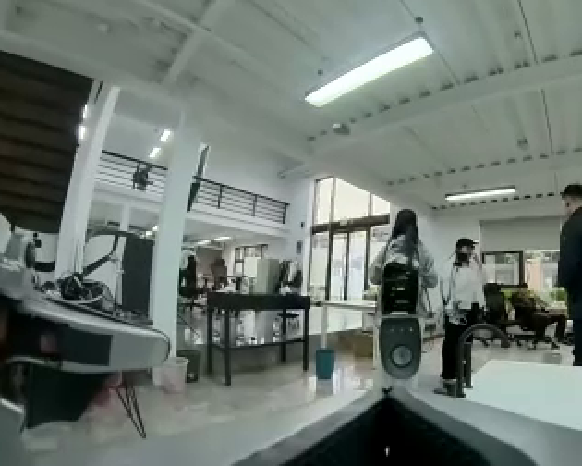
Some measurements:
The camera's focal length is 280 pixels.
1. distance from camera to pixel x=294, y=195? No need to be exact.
Approximately 7.16 m.
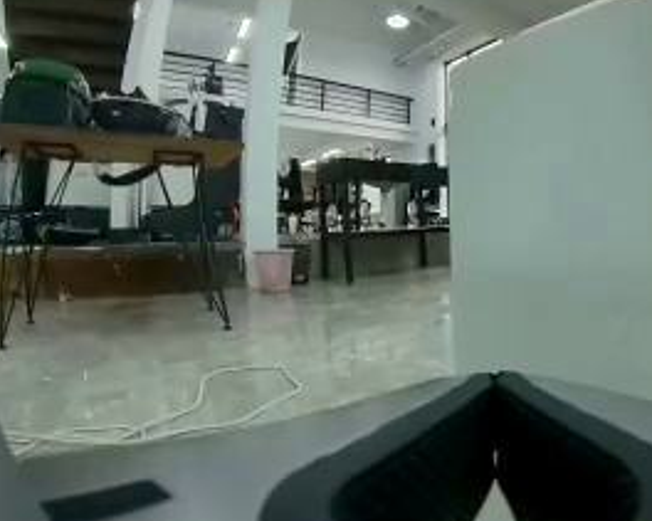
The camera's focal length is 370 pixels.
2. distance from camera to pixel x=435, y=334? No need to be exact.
Approximately 1.42 m.
